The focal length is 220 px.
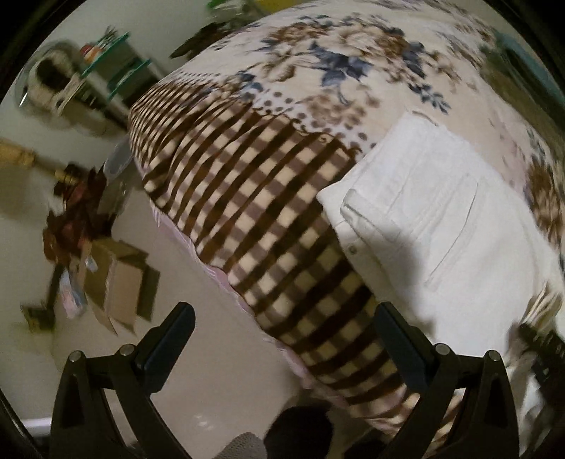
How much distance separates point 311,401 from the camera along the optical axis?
57.4 cm

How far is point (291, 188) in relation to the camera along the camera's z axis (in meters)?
0.22

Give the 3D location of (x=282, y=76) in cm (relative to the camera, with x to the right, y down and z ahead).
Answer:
(-0.5, -25.3, 27.1)

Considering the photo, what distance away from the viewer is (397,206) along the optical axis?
0.17m

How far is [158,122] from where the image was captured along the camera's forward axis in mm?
321

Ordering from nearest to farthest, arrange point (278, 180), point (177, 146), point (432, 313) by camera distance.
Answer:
point (432, 313) < point (278, 180) < point (177, 146)

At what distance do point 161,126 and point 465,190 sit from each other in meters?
0.47

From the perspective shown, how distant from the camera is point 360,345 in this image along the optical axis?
0.594ft

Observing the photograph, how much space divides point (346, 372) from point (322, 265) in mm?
116

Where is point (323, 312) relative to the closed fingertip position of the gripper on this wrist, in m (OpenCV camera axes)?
(0.036, 0.038, 0.066)

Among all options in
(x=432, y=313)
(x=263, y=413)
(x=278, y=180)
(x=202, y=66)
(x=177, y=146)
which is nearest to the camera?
(x=432, y=313)

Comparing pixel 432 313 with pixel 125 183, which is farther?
pixel 125 183

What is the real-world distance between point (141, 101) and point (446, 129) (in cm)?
68.9

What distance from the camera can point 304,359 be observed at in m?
0.21

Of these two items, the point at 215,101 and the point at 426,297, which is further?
the point at 215,101

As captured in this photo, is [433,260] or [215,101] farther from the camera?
[215,101]

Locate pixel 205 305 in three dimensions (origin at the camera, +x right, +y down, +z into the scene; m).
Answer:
(-0.308, 0.265, 0.764)

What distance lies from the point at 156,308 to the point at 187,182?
0.86 metres

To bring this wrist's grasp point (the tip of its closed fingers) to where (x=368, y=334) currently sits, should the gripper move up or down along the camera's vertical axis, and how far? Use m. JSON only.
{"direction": "down", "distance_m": 0.058}

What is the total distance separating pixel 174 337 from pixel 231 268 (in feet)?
0.52

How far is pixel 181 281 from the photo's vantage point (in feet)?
2.74

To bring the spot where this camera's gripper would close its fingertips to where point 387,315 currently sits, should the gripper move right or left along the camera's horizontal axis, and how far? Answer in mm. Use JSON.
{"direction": "right", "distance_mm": 49}

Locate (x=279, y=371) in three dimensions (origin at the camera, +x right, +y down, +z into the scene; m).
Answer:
(-0.022, 0.449, 0.622)

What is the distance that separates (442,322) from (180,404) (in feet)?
3.59

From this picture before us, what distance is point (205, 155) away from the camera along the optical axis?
0.871 ft

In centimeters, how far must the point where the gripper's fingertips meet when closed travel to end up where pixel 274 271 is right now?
8.6

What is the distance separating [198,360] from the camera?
0.72 metres
